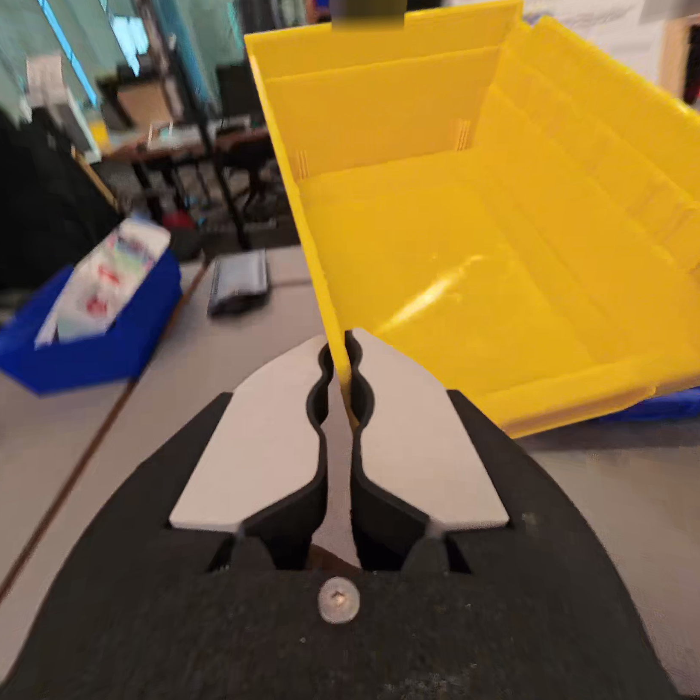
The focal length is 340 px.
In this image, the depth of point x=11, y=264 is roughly 79cm.
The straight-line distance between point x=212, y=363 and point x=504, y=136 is 48cm.
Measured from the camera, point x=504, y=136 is 30cm away.
